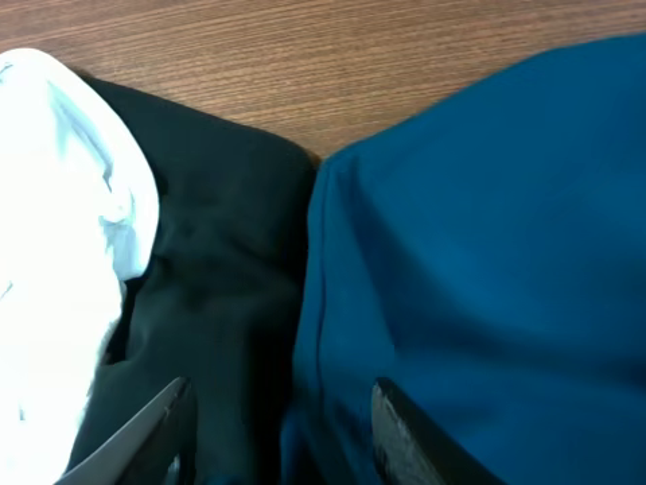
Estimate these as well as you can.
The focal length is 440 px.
Which one is deeper in the image, pixel <92, 288> or pixel <443, 27>? Tell me briefly.
Answer:
The more distant is pixel <443, 27>.
I'd like the distance from the camera to pixel <164, 163>. Answer in centimetres. Tell me briefly.
Answer:
It's 23.5 cm away.
camera to pixel <151, 225> distance pls
Answer in centimetres. Tell me briefly.
Answer:
It's 22.2 cm away.
From the camera, how far is pixel <30, 390> (centimetres)? Tell me briefly.
Answer:
About 20.6 cm from the camera.
Tell me the distance from the camera to pixel <353, 387>. Answer in centimetres. Tell me briefly.
Answer:
20.6 cm.
Give the depth of pixel <505, 144> relative to the camera. Answer in centimetres. Tell me briefly.
Answer:
Roughly 23.7 cm from the viewpoint.
